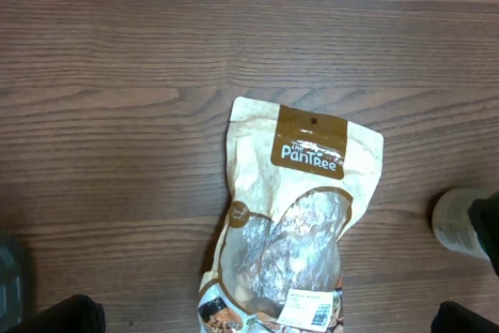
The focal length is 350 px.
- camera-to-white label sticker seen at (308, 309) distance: 0.31m
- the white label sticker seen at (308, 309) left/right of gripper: right
